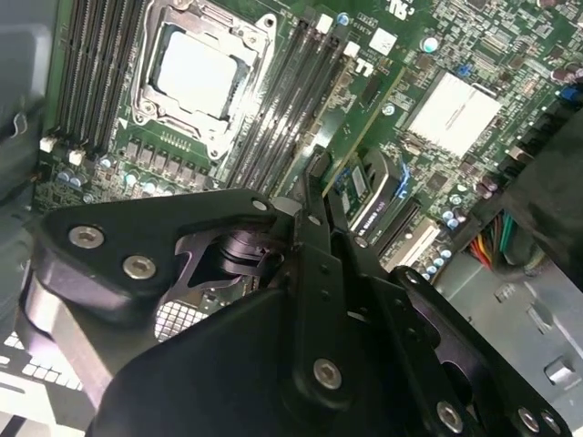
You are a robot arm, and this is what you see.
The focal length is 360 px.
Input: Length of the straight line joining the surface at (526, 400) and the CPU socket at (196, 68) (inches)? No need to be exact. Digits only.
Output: 9
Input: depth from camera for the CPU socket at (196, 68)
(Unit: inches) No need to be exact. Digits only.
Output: 9
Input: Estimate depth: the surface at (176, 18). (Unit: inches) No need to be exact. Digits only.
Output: 8
